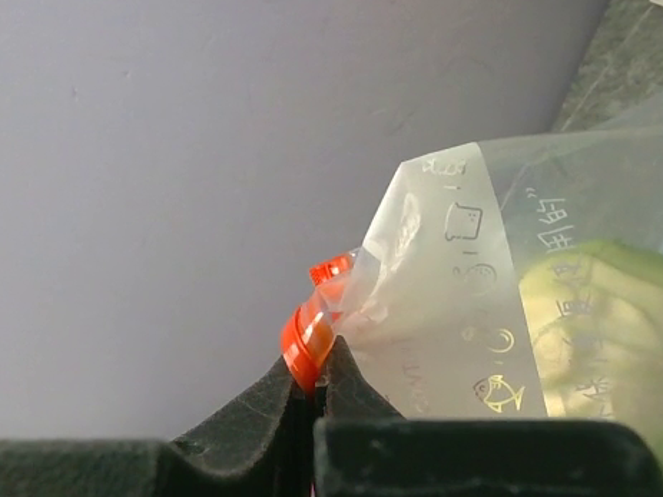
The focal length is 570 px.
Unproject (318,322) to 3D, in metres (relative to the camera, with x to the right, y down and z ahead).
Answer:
(-0.003, 0.017, 0.125)

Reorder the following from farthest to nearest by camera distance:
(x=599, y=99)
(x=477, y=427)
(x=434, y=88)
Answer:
1. (x=434, y=88)
2. (x=599, y=99)
3. (x=477, y=427)

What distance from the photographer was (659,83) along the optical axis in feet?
1.475

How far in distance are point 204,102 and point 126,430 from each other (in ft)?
1.274

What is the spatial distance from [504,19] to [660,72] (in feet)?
0.564

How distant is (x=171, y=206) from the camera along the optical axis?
22.76 inches

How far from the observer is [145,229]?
0.582m

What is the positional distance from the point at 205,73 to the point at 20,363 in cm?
36.8

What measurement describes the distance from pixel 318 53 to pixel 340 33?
28 millimetres

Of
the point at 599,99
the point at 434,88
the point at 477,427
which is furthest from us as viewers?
the point at 434,88

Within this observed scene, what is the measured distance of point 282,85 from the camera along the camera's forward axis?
1.829 feet

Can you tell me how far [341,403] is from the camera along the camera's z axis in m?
0.093

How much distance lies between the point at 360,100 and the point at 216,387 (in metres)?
0.360

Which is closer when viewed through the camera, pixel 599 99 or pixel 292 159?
pixel 599 99

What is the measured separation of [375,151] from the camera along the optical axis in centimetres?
59.0

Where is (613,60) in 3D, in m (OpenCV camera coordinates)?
(0.257, -0.171, 0.513)

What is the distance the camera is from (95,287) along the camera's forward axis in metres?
0.593

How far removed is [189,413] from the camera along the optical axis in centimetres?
66.0

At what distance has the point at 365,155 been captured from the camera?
0.591m

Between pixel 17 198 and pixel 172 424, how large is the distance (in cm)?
30.3

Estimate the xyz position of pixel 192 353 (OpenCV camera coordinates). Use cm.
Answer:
(-15.7, 11.8, 63.4)

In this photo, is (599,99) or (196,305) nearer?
(599,99)

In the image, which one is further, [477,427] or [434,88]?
[434,88]
